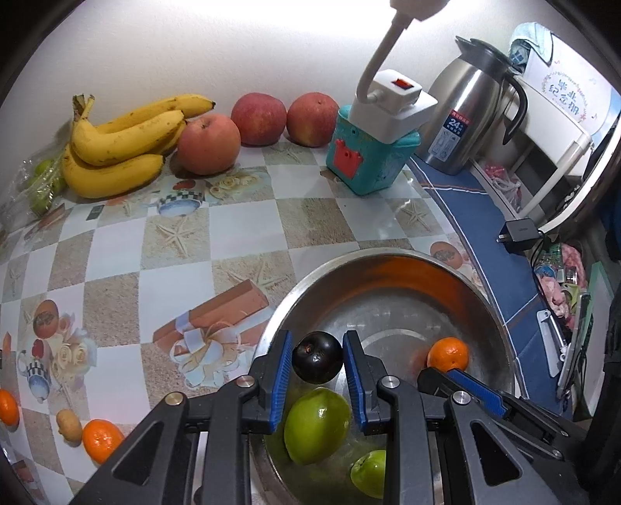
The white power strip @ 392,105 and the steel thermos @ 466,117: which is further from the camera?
the steel thermos
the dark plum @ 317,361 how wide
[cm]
2.8 cm
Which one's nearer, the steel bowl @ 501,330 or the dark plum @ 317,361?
the dark plum
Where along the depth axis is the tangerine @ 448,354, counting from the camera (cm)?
15.7 cm
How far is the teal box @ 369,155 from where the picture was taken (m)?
0.214 m
